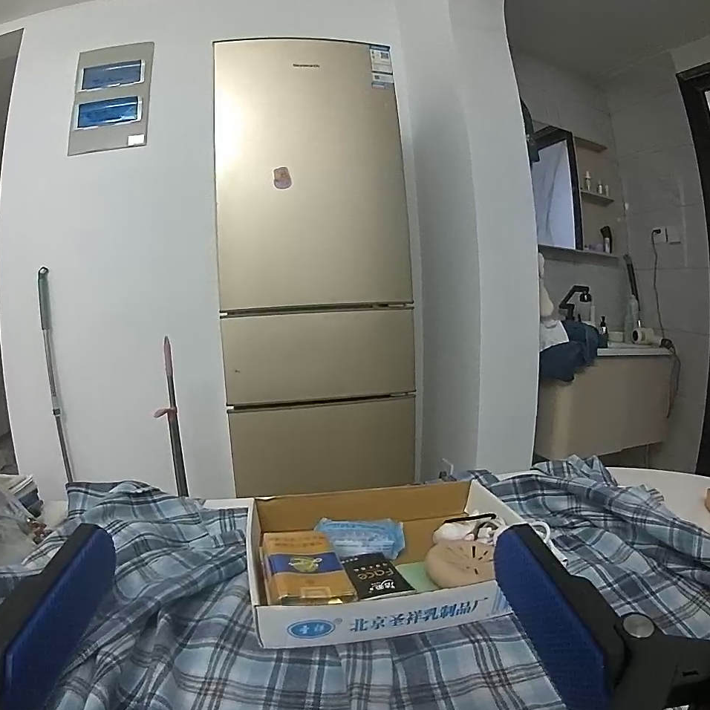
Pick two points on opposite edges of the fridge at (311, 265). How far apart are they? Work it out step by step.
Physical span ~ 50.9 cm
Endpoints: (219, 269), (410, 261)
Span in the image = sqrt((410 - 219)**2 + (269 - 261)**2) = 191 px
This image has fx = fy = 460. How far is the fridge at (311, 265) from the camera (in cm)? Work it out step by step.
Depth = focal length * physical span / span in the image = 460 * 50.9 / 191 = 122.6 cm
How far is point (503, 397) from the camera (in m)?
1.388
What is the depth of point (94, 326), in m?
1.567
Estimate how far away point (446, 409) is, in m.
1.623
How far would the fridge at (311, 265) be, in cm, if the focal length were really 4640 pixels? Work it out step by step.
Depth = focal length * physical span / span in the image = 4640 * 50.9 / 191 = 1236.5 cm
